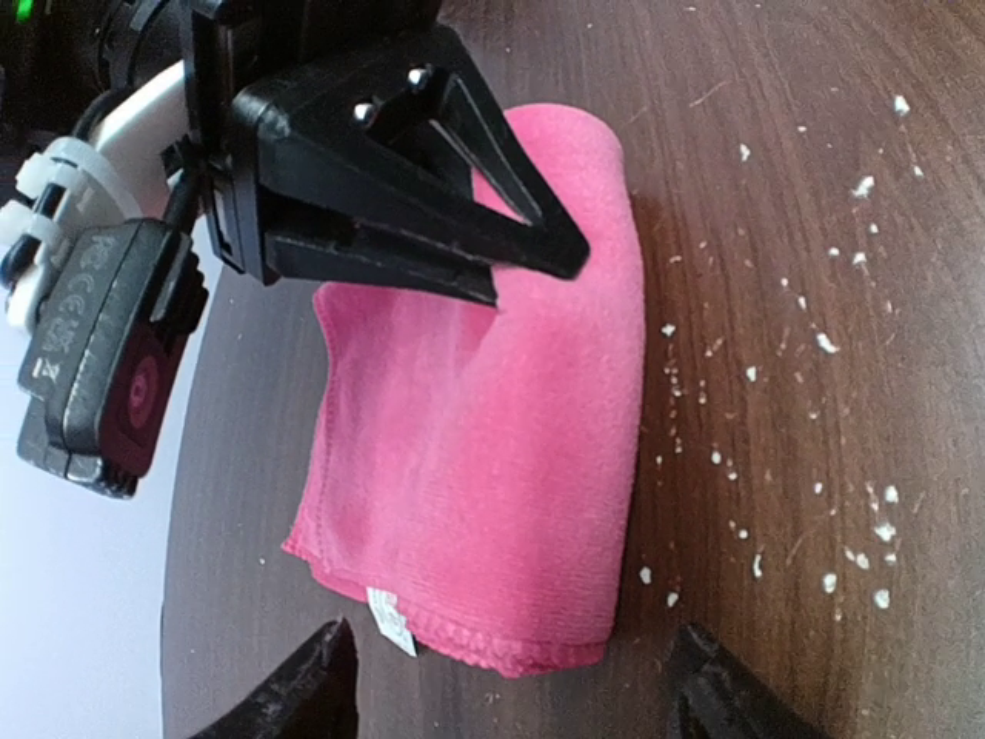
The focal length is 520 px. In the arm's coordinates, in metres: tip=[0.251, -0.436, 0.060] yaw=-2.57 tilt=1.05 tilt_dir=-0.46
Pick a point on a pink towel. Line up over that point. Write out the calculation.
Pink towel: pixel (473, 458)
Spot straight below the gripper: (516, 653)
Gap right in the picture ≈ -0.005 m
Gap up in the picture ≈ 0.040 m
Picture right, in the arm's axes = (cos(yaw), sin(yaw)) = (cos(-2.57), sin(-2.57)) = (-0.841, -0.541)
Picture up, in the arm's axes = (-sin(yaw), cos(yaw)) = (0.541, -0.841)
Move = gap right · picture right + gap up · picture up = -0.005 · (-0.841, -0.541) + 0.040 · (0.541, -0.841) = (0.026, -0.031) m
Goal = tip + move = (0.251, -0.436) + (0.026, -0.031) = (0.277, -0.467) m
Distance to move = √(0.026² + (-0.031)²) = 0.040 m
Already lined up (within 0.02 m)? 0.040 ≥ 0.02, so no
